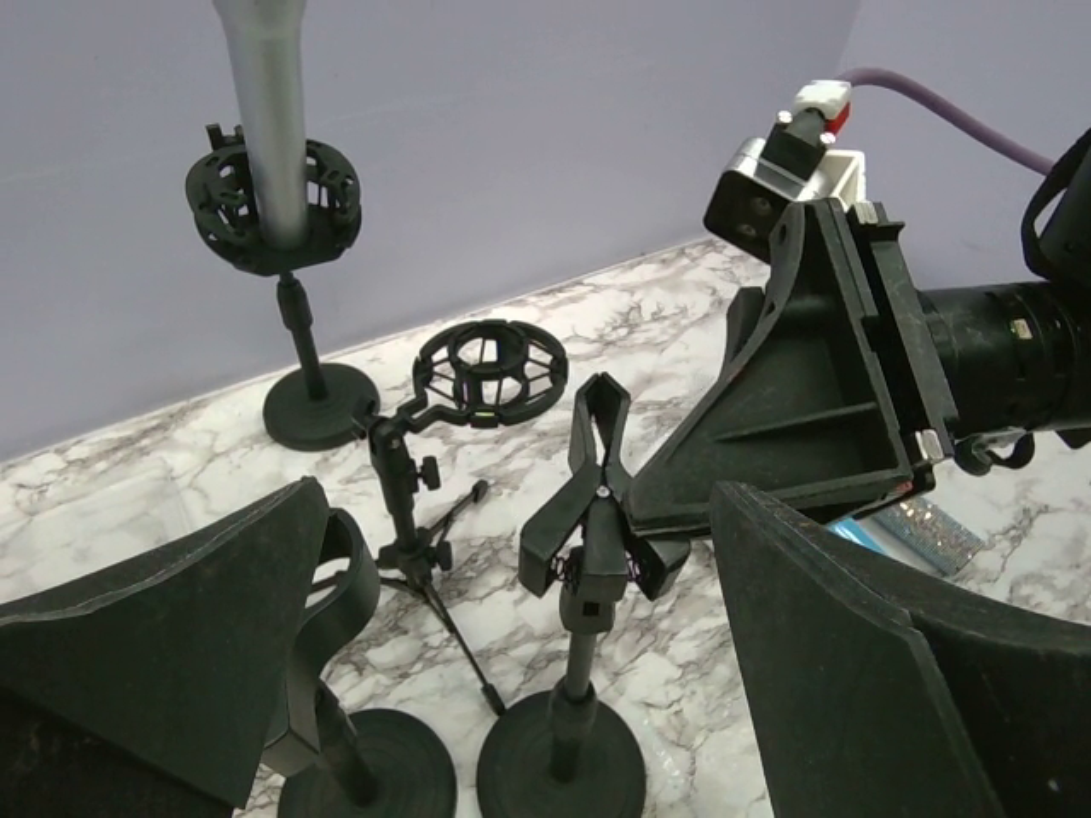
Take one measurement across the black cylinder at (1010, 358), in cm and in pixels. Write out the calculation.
Real size ≈ 5.1 cm
Edges: (1004, 284), (1016, 429)
Size in pixels = √((1016 − 1004)² + (429 − 284)²) = 145 px
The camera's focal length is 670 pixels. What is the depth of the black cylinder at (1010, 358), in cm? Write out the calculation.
Depth = focal length × real size ÷ size in pixels = 670 × 5.1 ÷ 145 = 23.6 cm
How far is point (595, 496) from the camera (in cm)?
20.9
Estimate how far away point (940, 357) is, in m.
0.217
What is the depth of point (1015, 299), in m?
0.228
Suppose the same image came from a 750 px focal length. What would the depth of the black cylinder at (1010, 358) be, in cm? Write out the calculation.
Depth = focal length × real size ÷ size in pixels = 750 × 5.1 ÷ 145 = 26.4 cm
